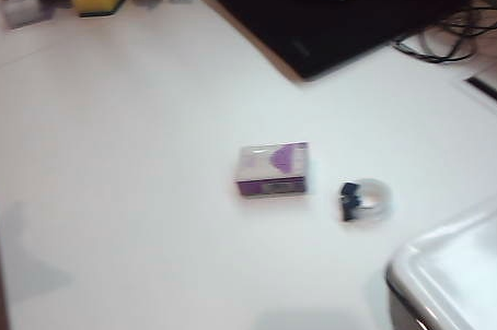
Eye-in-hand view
<question>gripper aperture needed for the white-and-purple box (centimeters)?</question>
<answer>7.9 cm</answer>
<question>I'd like the distance from the camera to the white-and-purple box. (in centimeters)</question>
<answer>55.8 cm</answer>
